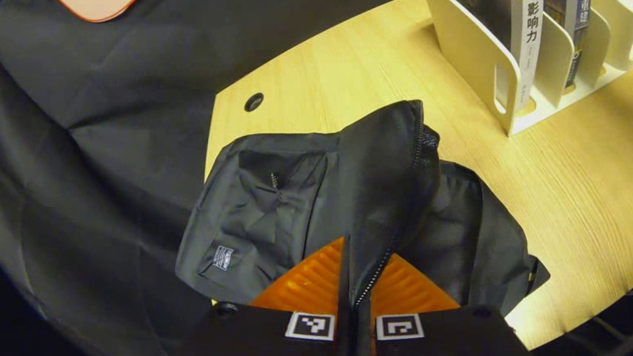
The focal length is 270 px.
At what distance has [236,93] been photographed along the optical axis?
613 millimetres

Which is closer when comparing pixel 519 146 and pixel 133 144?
pixel 519 146

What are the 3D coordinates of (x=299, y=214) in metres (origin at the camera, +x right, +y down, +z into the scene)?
(-0.019, 0.047, 0.288)

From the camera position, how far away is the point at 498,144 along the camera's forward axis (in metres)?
0.261

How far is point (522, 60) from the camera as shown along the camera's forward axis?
0.178m

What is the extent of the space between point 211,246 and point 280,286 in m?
0.271

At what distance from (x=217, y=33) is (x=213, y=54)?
0.066 meters

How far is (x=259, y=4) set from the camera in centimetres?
42.9

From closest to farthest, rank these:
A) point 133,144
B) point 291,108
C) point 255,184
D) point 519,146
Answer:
point 519,146
point 255,184
point 291,108
point 133,144

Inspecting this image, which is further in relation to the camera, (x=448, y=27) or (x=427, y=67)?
(x=427, y=67)

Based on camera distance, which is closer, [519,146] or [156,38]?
[519,146]

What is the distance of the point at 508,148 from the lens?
0.252 meters

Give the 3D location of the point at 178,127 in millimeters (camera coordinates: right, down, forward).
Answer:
(-420, -153, 696)

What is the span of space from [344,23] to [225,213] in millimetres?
523

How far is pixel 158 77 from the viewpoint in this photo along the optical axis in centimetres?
52.7

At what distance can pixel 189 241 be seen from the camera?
34.0 centimetres

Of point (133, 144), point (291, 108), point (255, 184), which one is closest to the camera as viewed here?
point (255, 184)

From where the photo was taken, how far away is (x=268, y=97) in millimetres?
521

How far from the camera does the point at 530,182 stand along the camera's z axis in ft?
0.740

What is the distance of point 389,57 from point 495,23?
0.234 metres

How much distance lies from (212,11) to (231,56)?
14.4 cm

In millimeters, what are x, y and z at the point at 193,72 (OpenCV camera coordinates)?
(-317, -280, 554)

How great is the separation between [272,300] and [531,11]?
294 mm
